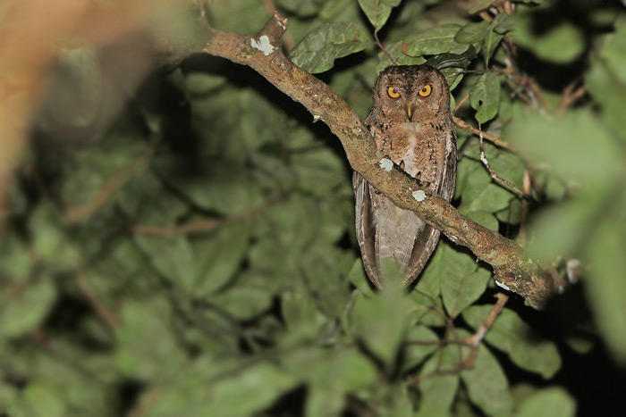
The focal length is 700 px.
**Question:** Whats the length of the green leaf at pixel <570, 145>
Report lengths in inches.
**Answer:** 3.0 inches

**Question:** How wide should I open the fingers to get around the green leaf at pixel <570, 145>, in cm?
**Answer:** 4.7 centimetres

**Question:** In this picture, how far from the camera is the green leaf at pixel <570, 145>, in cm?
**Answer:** 45.6 centimetres

